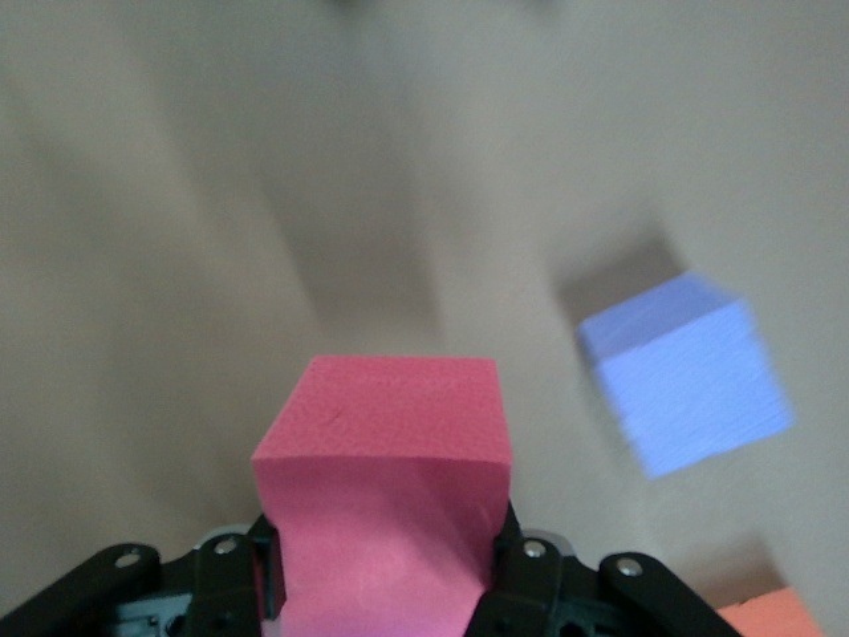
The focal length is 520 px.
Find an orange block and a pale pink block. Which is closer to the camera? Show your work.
Orange block: pixel (776, 613), depth: about 27.9 cm
Pale pink block: pixel (381, 463), depth: about 12.0 cm
Depths: 12.0 < 27.9
Closer to the camera: pale pink block
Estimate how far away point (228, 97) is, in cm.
26.0
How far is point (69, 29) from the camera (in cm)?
26.3
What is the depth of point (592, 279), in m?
0.26
